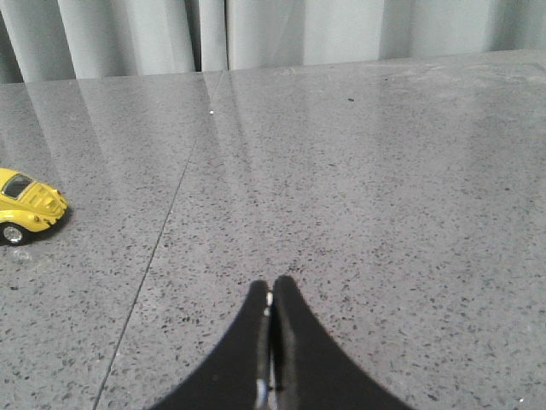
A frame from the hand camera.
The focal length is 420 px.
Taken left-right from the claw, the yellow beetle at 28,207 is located 6 inches left.
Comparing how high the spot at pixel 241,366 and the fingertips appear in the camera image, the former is lower.
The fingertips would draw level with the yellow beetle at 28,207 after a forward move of 6 inches.
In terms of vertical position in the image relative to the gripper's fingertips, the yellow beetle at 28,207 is further up.
